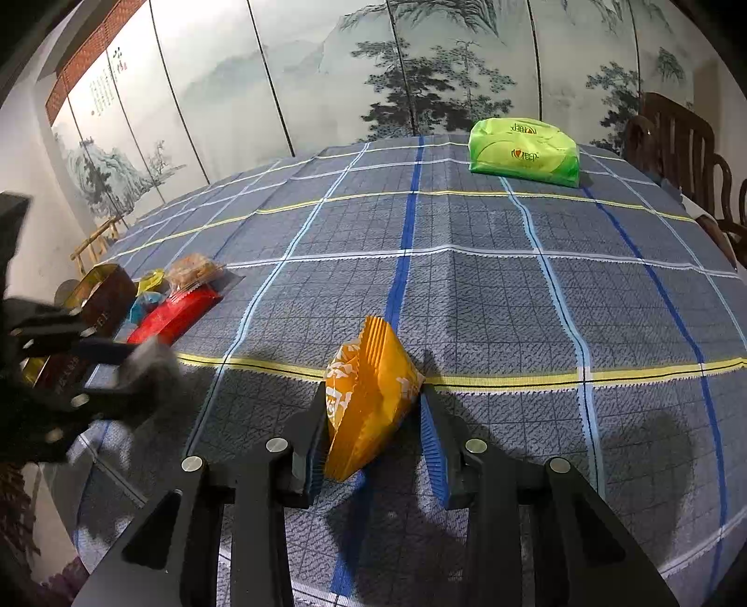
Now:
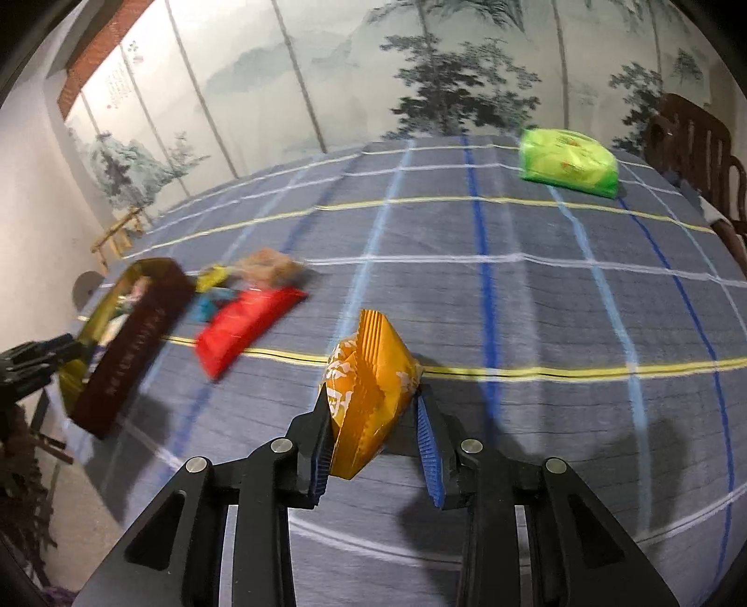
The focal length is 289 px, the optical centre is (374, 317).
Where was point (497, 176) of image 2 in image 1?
[444, 170]
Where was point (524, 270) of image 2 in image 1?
[447, 261]
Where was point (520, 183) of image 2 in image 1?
[469, 176]
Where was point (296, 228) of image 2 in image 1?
[233, 233]
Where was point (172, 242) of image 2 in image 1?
[134, 250]
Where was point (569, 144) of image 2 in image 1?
[524, 132]
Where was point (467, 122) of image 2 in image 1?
[437, 127]
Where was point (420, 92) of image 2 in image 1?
[390, 98]
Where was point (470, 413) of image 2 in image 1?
hidden
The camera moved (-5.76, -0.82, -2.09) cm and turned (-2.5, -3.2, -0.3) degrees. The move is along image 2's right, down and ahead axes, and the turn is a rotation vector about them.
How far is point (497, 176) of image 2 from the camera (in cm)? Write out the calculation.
Same point in image 1: (444, 170)
Lens distortion: too large to triangulate
Depth: about 32.7 cm
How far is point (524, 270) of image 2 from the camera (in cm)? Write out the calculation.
Same point in image 1: (447, 261)
Lens distortion: too large to triangulate
Depth: about 20.9 cm
